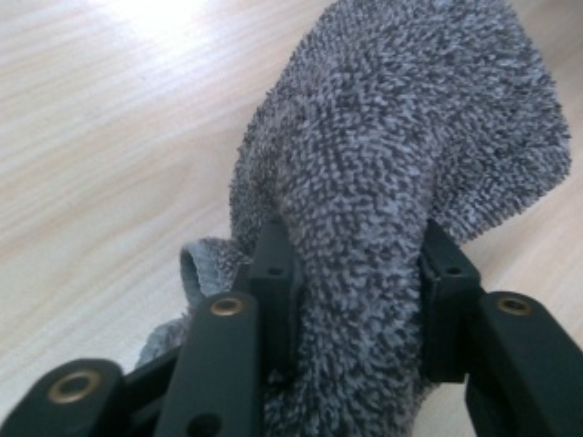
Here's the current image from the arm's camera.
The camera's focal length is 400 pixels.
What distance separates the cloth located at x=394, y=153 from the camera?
I'd say 7.8 centimetres.
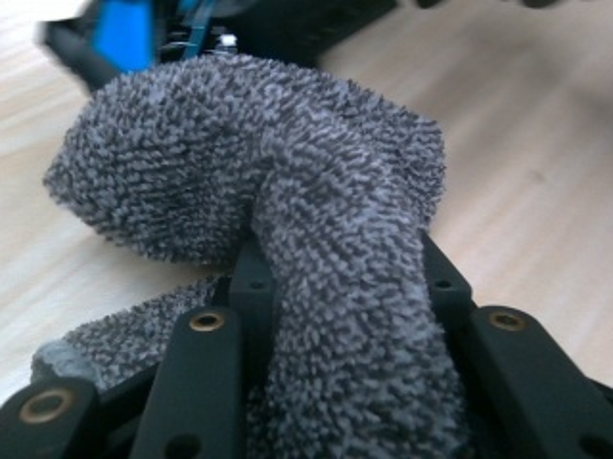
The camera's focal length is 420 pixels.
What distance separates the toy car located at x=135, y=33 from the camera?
I'd say 9.5 centimetres.
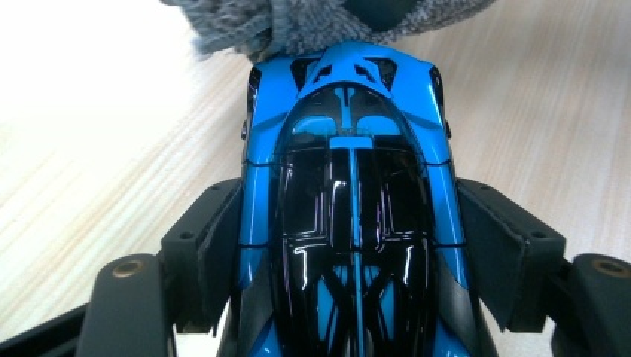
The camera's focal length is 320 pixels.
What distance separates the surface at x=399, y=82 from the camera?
I'd say 9.8 centimetres.
